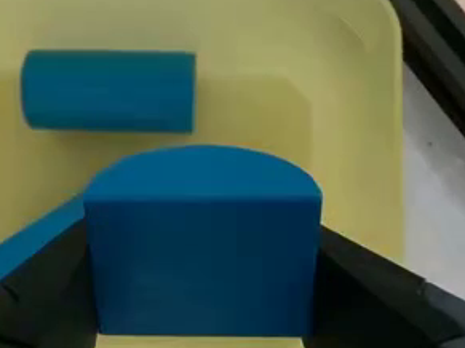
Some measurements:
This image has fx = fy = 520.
Can you tell whether the dark blue block is broader than 3 inches? Answer yes or no.
No

